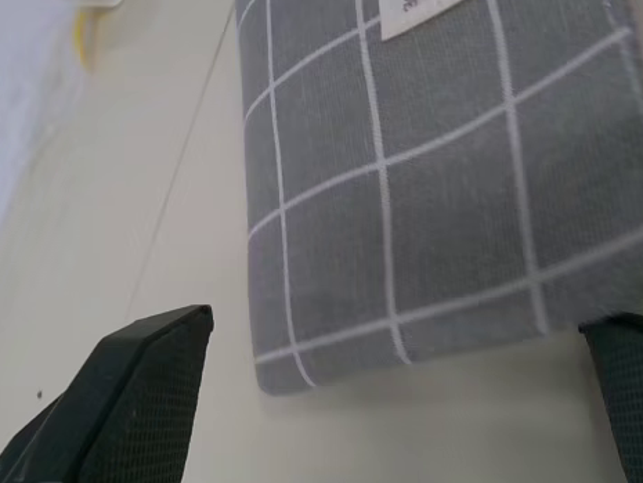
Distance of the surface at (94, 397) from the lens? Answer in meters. 0.065 m
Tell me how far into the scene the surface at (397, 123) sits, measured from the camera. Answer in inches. 5.0 in
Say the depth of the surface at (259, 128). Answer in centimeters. 17.2 cm
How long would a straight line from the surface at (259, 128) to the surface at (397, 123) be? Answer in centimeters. 5.9 cm
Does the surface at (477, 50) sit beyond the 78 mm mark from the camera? Yep
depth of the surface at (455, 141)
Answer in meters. 0.112 m
